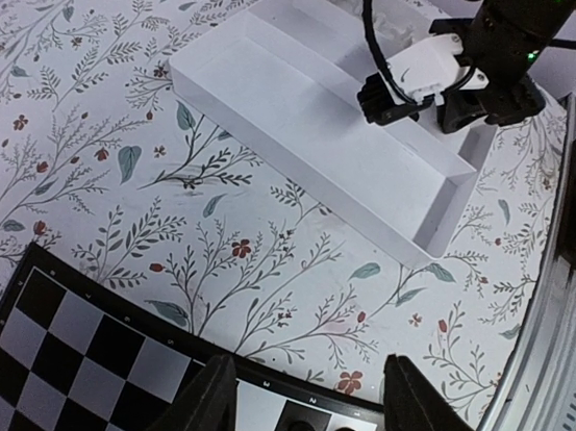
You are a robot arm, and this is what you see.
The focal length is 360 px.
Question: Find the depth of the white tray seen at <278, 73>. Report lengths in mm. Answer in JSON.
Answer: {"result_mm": 320}

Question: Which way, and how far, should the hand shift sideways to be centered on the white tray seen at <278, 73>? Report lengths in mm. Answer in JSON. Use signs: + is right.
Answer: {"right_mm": -30}

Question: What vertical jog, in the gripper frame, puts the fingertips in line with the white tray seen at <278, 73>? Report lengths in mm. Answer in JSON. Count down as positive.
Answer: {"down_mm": -51}

